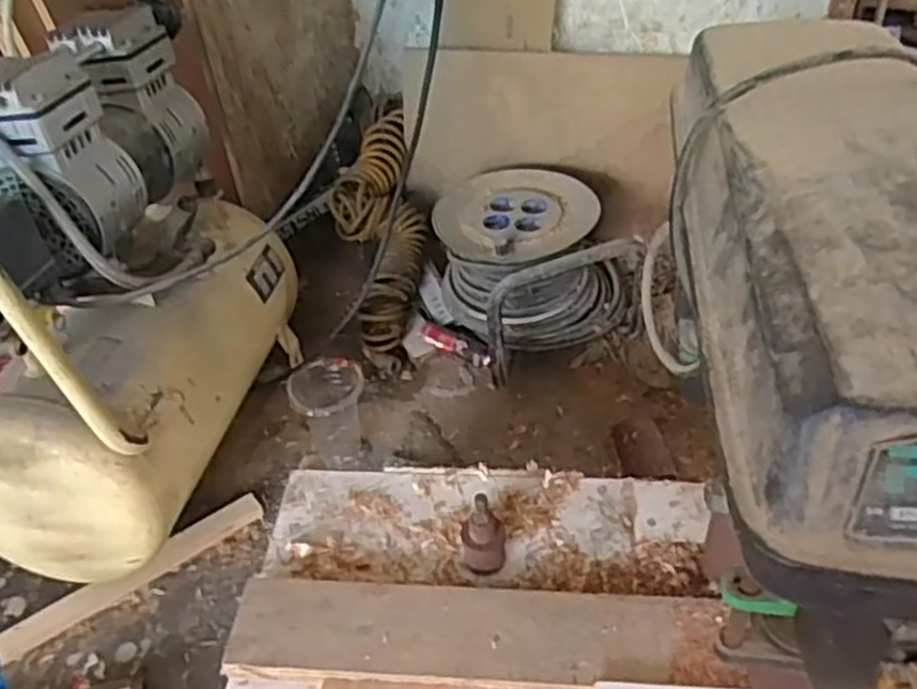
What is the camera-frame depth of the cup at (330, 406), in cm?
103.2
